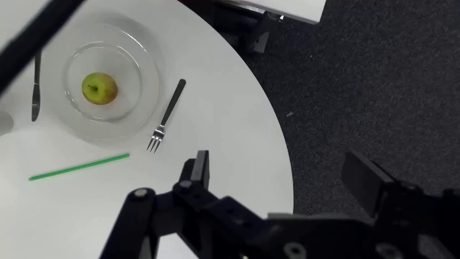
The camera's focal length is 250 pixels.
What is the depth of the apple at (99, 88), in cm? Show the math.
Real size ≈ 6.6 cm
Edge pixels: (99, 72), (99, 104)
Apparent size = 104 − 72 = 32 px
Depth = focal length × real size ÷ apparent size = 250 × 6.6 ÷ 32 = 51.6 cm
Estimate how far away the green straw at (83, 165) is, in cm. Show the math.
Real size ≈ 25.5 cm
Edge pixels: (28, 179), (129, 155)
Apparent size = √((129 − 28)² + (179 − 155)²) = 104 px
Depth = focal length × real size ÷ apparent size = 250 × 25.5 ÷ 104 = 61.3 cm
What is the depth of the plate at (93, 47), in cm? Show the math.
Real size ≈ 26.7 cm
Edge pixels: (99, 20), (99, 140)
Apparent size = 140 − 20 = 120 px
Depth = focal length × real size ÷ apparent size = 250 × 26.7 ÷ 120 = 55.6 cm
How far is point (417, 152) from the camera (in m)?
1.433
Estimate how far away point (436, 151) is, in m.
1.439
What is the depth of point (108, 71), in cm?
55.7
